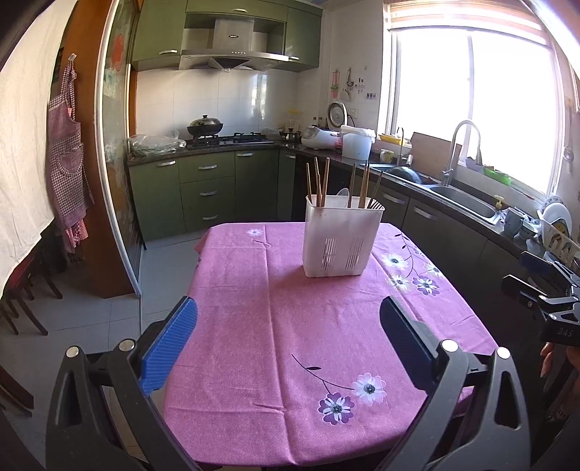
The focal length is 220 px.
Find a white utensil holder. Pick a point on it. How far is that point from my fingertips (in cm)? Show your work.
Where the fingertips would meet: at (287, 295), depth ≈ 13.1 cm
White utensil holder: at (339, 234), depth ≈ 40.2 cm
Ahead = object depth - fingertip depth = 40.2 - 13.1 = 27.1 cm
Right of the fingertips ≈ 9.4 cm
Down from the fingertips ≈ -4.0 cm
Straight-line distance = sqrt(ahead^2 + right^2 + down^2) = sqrt(27.1^2 + 9.4^2 + (-4.0)^2) = 29.0 cm
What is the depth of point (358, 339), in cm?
32.1
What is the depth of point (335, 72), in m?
1.676
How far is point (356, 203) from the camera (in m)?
0.434
